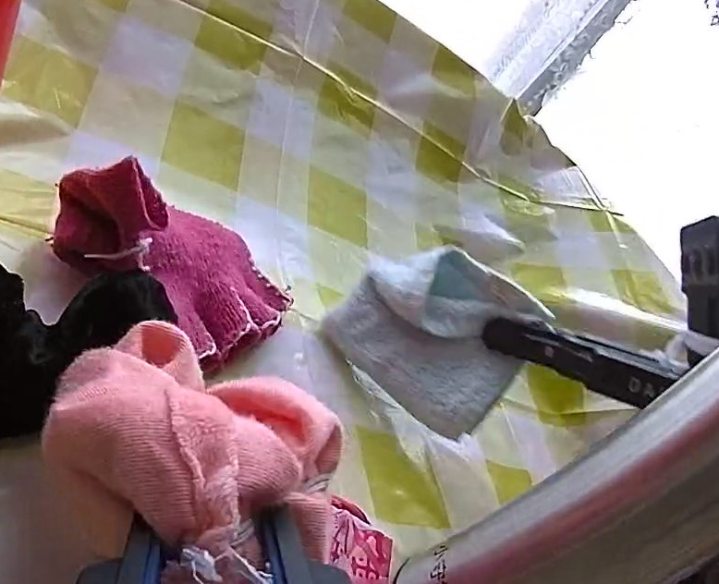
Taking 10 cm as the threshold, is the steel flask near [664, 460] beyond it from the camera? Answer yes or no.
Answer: Yes
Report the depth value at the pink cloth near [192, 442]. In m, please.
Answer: About 0.102 m
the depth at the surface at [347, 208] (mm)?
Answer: About 450 mm
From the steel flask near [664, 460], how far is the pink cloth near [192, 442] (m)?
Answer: About 0.148 m
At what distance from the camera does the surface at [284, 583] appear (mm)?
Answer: About 87 mm
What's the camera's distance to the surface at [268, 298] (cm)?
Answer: About 29.7 cm
